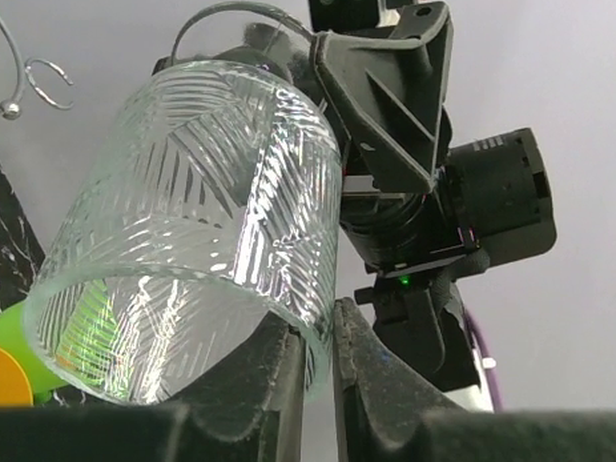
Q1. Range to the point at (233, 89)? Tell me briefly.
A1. Close to 15.0 centimetres.

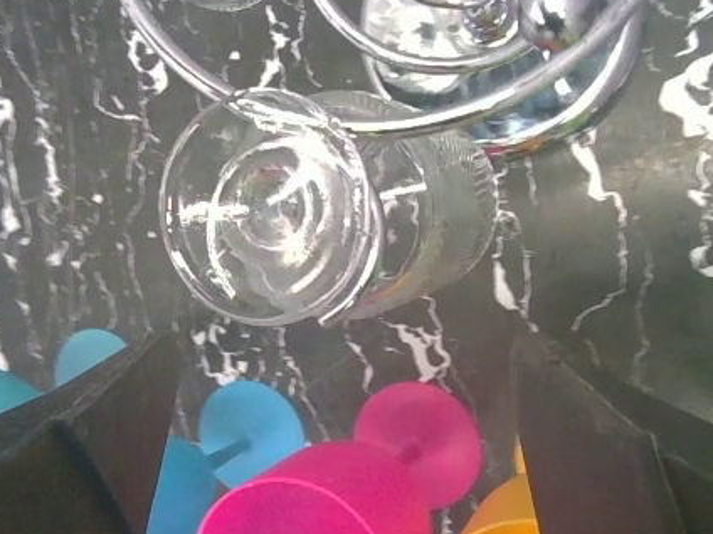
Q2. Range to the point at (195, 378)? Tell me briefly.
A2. Close to 46.8 centimetres.

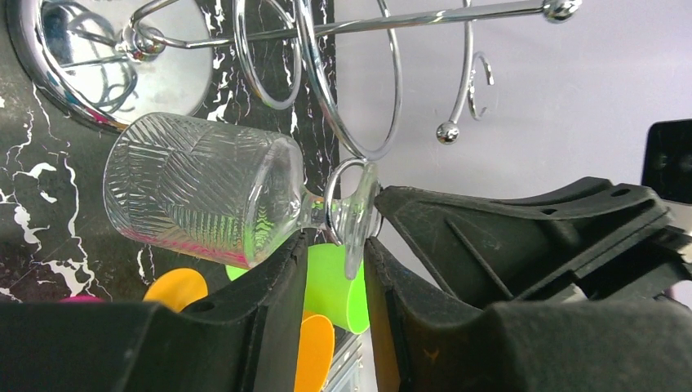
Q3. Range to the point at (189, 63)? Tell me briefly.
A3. Close to 31.3 centimetres.

